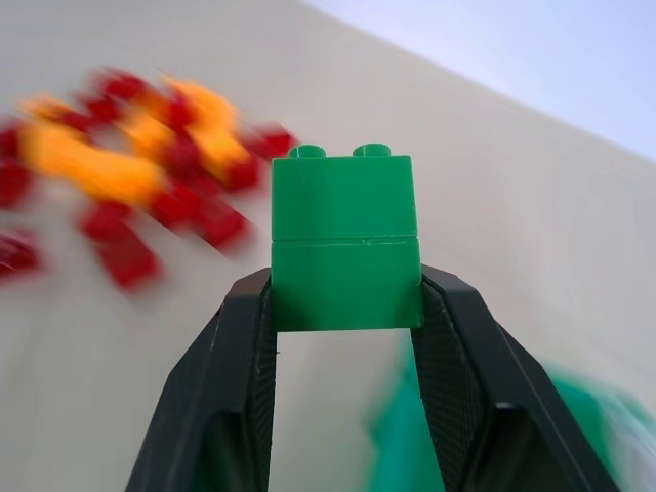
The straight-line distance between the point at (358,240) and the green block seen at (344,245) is 3 mm.
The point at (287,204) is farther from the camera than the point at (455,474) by 24 mm.
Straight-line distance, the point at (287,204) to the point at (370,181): 19 mm.
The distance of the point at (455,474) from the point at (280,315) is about 44 mm.
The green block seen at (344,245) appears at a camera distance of 88 mm.
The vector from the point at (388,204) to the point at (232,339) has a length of 46 mm.
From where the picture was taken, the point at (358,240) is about 89 mm away.
